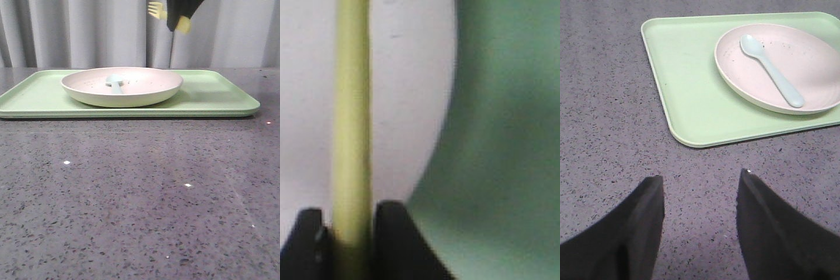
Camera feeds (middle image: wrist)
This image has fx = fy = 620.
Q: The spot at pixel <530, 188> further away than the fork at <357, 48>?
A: yep
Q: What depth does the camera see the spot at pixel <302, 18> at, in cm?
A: 22.5
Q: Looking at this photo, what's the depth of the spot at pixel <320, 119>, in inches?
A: 8.9
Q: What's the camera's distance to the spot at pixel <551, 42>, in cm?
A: 24.0
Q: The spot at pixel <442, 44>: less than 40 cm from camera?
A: yep
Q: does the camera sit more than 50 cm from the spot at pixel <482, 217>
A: nope
